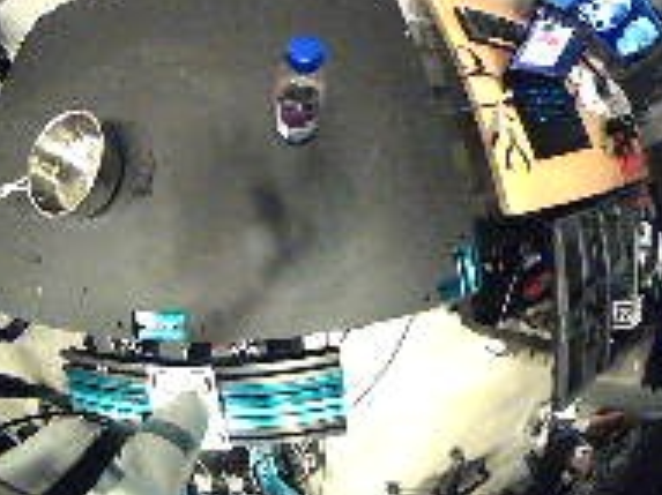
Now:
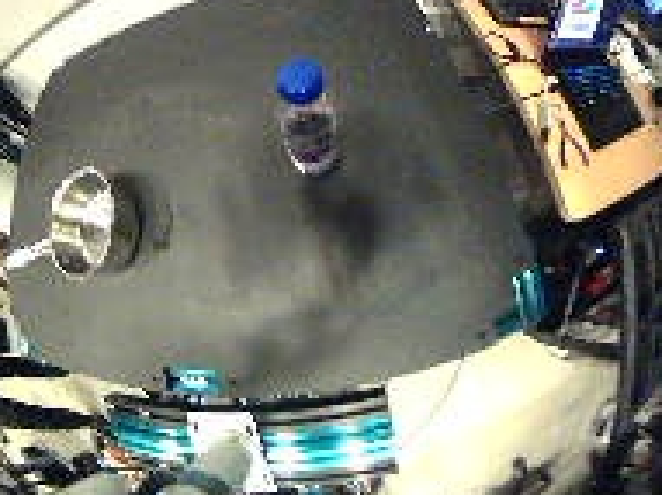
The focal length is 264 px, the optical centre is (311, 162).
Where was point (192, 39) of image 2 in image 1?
[189, 5]
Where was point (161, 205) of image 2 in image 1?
[143, 155]
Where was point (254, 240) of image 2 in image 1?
[232, 194]
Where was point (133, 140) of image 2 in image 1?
[119, 91]
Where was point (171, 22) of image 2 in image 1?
out of view
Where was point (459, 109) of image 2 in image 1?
[423, 105]
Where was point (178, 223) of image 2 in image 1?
[158, 173]
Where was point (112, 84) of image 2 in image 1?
[102, 36]
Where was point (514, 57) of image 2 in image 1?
[479, 70]
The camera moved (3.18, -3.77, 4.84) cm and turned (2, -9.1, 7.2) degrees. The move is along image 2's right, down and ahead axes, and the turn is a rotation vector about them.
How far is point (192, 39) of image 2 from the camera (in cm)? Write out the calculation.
Same point in image 1: (189, 5)
Lens distortion: too large to triangulate
Estimated depth ~ 57.0 cm
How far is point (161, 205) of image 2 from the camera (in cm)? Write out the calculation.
Same point in image 1: (143, 155)
Lens distortion: too large to triangulate
Estimated depth ~ 41.2 cm
